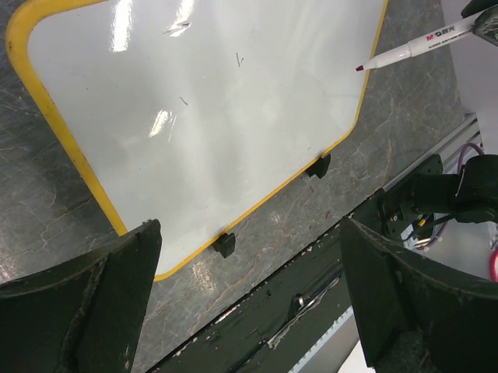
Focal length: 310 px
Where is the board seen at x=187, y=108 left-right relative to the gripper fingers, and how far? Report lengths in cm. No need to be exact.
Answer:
left 4
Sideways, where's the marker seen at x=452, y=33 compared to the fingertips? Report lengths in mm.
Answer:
right 121
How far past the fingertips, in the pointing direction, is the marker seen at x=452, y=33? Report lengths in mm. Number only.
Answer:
104
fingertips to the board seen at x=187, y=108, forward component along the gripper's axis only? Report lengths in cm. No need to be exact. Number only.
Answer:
7
